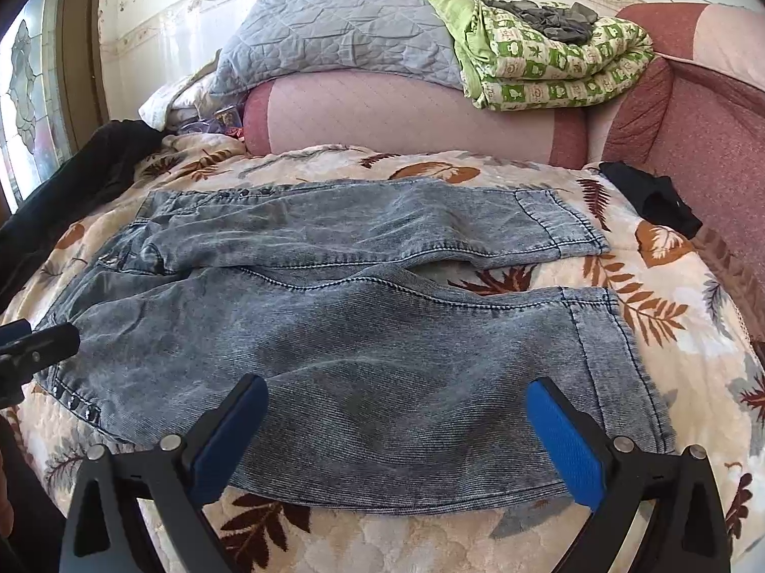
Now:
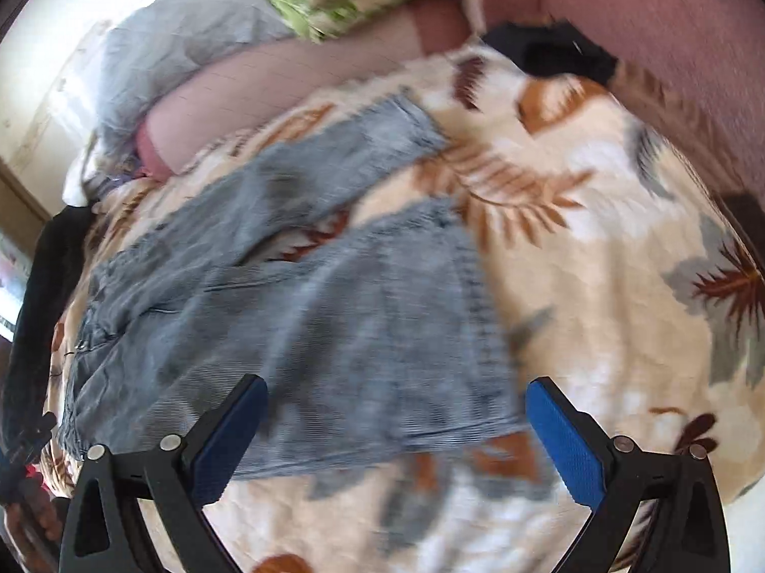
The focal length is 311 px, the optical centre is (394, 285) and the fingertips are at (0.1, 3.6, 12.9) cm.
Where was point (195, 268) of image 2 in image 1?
[336, 251]
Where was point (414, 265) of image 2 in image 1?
[597, 335]
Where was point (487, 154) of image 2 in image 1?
[623, 270]
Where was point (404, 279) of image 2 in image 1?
[590, 343]
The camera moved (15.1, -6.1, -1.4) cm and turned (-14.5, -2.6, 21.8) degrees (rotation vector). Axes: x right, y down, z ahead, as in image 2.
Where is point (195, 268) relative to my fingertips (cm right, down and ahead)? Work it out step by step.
Match in image 1: (336, 251)
Lens distortion: too large to triangulate
Estimated depth ≈ 28.0 cm
Right of the camera ≈ -21.1 cm
Down from the camera ≈ -1.8 cm
From the fingertips = (right, down, depth) - fingertips = (-21.1, -1.8, 28.0) - (0.1, 3.6, 12.9) = (-21.2, -5.4, 15.1) cm
Would the fingertips close on that exact spot? no
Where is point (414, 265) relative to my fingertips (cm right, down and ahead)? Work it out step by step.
Match in image 1: (597, 335)
Lens distortion: too large to triangulate
Estimated depth ≈ 20.6 cm
Right of the camera = (x - centre x) · depth / focal length = (414 - 394) · 20.6 / 311 = 1.3 cm
Down from the camera = (y - centre y) · depth / focal length = (265 - 285) · 20.6 / 311 = -1.3 cm
From the fingertips = (right, down, depth) - fingertips = (1.3, -1.3, 20.6) - (0.1, 3.6, 12.9) = (1.2, -4.9, 7.7) cm
Would the fingertips close on that exact spot? no
